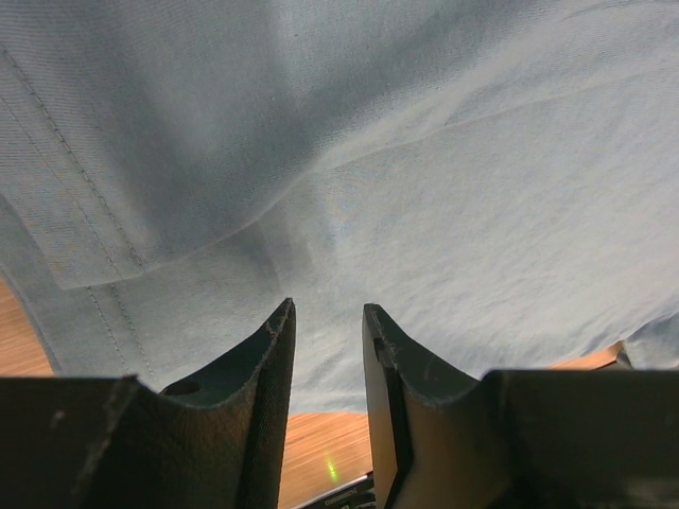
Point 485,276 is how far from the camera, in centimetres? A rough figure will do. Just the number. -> 23
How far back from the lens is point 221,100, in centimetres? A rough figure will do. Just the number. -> 11
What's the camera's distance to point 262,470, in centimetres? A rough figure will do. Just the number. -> 7
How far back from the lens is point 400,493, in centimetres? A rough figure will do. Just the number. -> 7
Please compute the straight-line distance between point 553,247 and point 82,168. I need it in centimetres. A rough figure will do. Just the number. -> 23
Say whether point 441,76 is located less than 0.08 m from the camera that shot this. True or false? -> false
